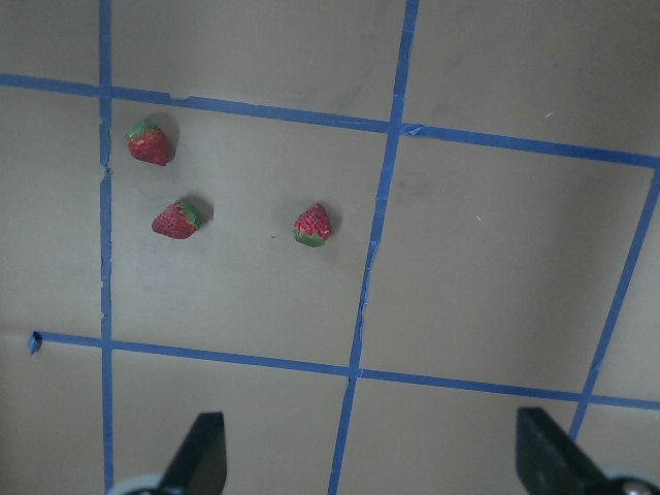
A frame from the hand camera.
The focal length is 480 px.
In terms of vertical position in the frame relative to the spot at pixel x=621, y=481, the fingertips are further up.
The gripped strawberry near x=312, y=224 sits 253 millimeters from the gripper's fingertips.
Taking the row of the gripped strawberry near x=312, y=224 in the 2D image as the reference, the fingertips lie below it.
